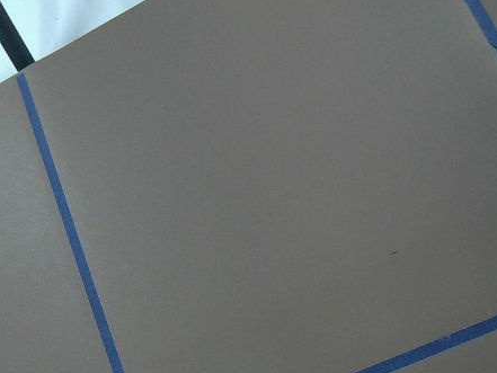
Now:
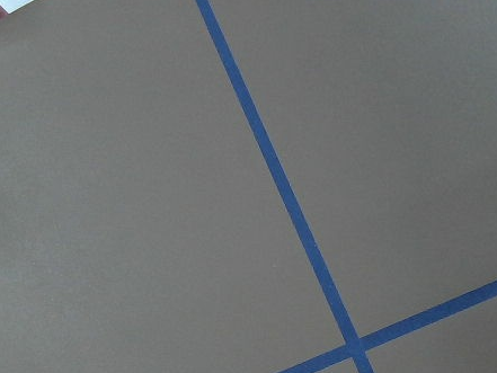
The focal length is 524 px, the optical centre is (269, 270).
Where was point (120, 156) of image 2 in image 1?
out of view
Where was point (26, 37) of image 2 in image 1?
out of view
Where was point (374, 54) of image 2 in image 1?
[178, 197]
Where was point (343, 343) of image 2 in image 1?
out of view
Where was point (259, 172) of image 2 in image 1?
[81, 302]
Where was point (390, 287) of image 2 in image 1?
out of view
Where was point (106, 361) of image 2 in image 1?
out of view
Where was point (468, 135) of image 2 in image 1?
[250, 276]
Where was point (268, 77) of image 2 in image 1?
[91, 215]
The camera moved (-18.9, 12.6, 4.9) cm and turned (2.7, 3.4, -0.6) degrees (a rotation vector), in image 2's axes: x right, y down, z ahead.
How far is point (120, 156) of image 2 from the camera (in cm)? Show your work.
In image 1: out of view, so can't triangulate
Estimated depth ~ 43.2 cm
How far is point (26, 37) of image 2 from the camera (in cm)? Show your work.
In image 1: out of view, so can't triangulate
Estimated depth ~ 46.6 cm
